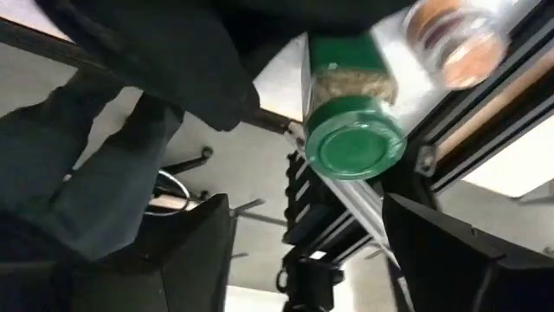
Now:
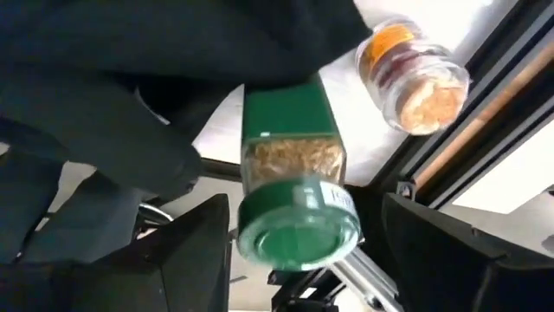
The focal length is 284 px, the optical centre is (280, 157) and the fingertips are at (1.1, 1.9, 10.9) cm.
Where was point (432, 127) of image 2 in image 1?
[467, 81]
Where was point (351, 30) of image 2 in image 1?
out of view
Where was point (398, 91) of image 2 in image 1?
[442, 48]
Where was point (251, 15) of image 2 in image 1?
out of view
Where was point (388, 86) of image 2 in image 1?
[433, 45]
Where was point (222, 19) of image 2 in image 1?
out of view
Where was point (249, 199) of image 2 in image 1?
[320, 112]
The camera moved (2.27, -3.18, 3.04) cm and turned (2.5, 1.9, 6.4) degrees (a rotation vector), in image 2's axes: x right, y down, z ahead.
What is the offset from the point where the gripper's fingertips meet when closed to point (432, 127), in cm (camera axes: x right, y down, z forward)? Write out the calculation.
Same point in image 1: (467, 81)
Lens distortion: small
Without the rotation = (467, 81) rotated by (-2.5, -1.9, -6.4) degrees = (443, 76)
Parallax in y = 76 - 127 = -51 px
Pixels from centre = 76 - 157 = -81 px
Depth = (focal length * move down - pixels from centre * move ahead) / parallax = (284 * (-3.18) - (-81) * 3.04) / (-51) = (-903.12 - (-246.24)) / (-51) = -656.88 / (-51) = 12.9 cm
Right of the camera = (x - centre x) * depth / focal length = (432 - 280) * 12.9 / 284 = 6.9 cm
Down from the camera = (y - centre y) * depth / focal length = (127 - 157) * 12.9 / 284 = -1.4 cm
Offset = (right, down, depth) - fingertips = (6.9, -1.4, 12.9) - (1.1, 1.9, 10.9) = (5.8, -3.3, 2.0) cm
Between the fingers? no
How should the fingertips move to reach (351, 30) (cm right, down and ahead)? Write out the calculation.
Same point in image 1: out of view, so can't triangulate
Estimated depth: about 11.2 cm
Right of the camera = (x - centre x) * depth / focal length = (351 - 280) * 11.2 / 284 = 2.8 cm
Down from the camera = (y - centre y) * depth / focal length = (30 - 157) * 11.2 / 284 = -5.0 cm
Offset = (right, down, depth) - fingertips = (2.8, -5.0, 11.2) - (1.1, 1.9, 10.9) = (1.7, -6.9, 0.3) cm
Between the fingers? no
